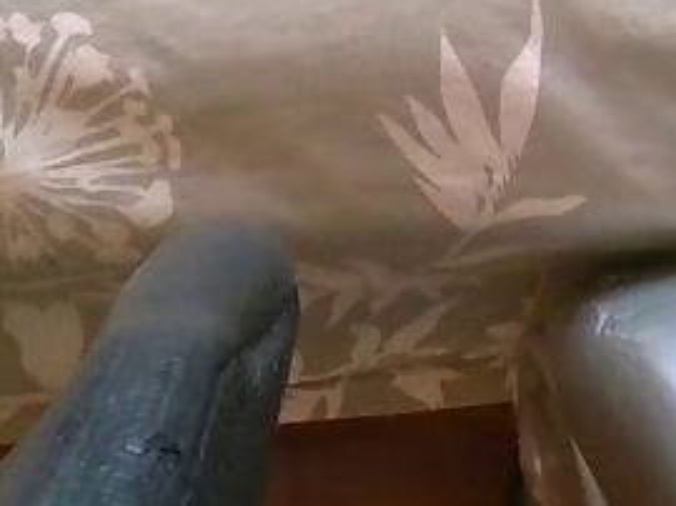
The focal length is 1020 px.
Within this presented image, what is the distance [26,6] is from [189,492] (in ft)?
0.80

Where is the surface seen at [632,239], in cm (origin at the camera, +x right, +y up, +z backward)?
(8.4, 0.4, -28.5)

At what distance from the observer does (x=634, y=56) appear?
0.869ft

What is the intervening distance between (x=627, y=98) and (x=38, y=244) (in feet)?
0.56

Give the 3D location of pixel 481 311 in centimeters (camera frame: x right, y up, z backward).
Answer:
(4.9, -2.0, -34.3)

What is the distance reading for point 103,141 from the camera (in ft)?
0.93

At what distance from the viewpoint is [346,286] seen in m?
0.32

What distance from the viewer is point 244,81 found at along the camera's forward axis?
275mm

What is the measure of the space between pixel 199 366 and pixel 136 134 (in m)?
0.22

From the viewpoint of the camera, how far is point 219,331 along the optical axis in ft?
0.26

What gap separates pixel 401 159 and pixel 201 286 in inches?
7.70

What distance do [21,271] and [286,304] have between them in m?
0.23

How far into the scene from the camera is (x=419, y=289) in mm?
321

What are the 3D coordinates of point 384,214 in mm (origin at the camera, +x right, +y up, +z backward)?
(13, 11, -285)

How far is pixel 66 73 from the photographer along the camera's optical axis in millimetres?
281

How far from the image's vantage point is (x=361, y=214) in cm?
28.5

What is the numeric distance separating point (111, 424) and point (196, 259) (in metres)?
0.03

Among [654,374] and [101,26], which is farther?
[101,26]

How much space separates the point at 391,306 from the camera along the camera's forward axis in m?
0.34
